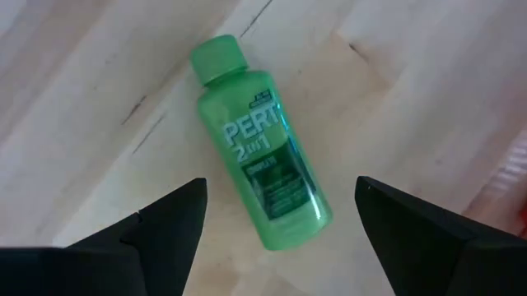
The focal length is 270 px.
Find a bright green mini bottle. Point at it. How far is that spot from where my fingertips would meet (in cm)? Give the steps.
Where the fingertips would meet: pixel (287, 192), depth ≈ 10.9 cm
Bright green mini bottle: pixel (258, 178), depth ≈ 11.5 cm
Ahead = object depth − fingertip depth = 11.5 − 10.9 = 0.6 cm
Right of the fingertips ≈ -1.2 cm
Down from the fingertips ≈ -0.5 cm
Distance = √(ahead² + right² + down²) = √(0.6² + (-1.2)² + (-0.5)²) = 1.4 cm
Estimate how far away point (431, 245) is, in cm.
7.2
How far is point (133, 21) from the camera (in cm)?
12.5
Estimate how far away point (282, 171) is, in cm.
11.6
